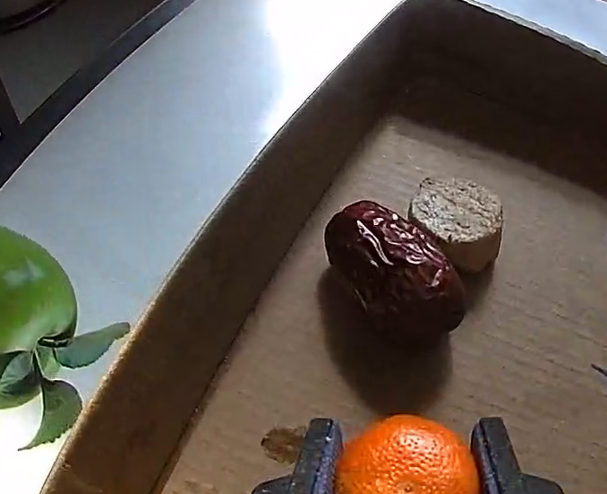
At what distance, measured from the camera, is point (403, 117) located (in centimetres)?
19.8

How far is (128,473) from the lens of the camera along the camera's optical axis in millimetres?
114

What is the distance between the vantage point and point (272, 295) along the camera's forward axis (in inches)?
6.11

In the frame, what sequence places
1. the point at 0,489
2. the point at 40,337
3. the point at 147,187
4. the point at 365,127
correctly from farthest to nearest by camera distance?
the point at 365,127, the point at 147,187, the point at 40,337, the point at 0,489

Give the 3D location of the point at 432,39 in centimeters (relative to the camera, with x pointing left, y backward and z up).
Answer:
(-4.7, -19.7, 8.0)

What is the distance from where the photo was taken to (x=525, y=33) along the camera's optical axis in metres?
0.18

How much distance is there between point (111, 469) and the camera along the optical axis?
0.356ft

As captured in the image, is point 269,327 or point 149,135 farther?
point 149,135

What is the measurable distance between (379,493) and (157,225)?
0.10 metres

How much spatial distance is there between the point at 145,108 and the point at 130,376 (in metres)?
0.10

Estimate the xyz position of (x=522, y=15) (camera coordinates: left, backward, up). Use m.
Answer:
(-0.107, -0.251, 0.122)

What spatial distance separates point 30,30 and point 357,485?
1.83m

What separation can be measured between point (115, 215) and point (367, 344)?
0.275 ft

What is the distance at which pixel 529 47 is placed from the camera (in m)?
0.18

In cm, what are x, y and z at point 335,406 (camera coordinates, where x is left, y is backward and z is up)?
(-0.7, -13.6, -4.0)

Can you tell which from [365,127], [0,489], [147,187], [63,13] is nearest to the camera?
[0,489]

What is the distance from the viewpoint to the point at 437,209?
151 millimetres

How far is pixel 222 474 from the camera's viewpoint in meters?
0.13

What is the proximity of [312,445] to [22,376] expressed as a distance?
0.281 ft

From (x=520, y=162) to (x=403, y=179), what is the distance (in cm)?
4.5

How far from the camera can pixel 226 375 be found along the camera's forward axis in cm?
14.2

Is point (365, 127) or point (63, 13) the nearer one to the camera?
point (365, 127)

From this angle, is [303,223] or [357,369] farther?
[303,223]
